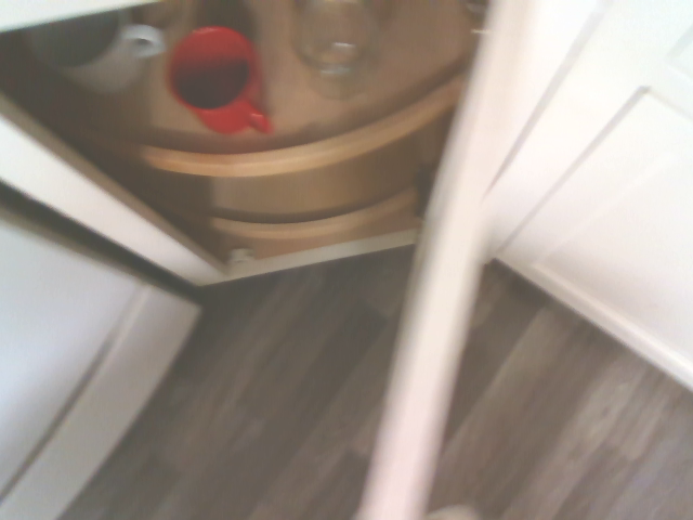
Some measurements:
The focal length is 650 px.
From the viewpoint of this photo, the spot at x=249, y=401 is 108 cm away.
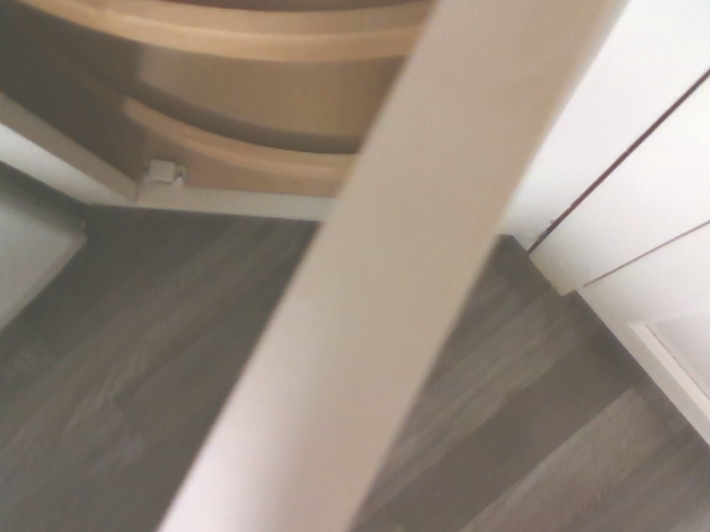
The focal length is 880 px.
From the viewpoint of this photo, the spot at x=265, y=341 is 11 cm away.
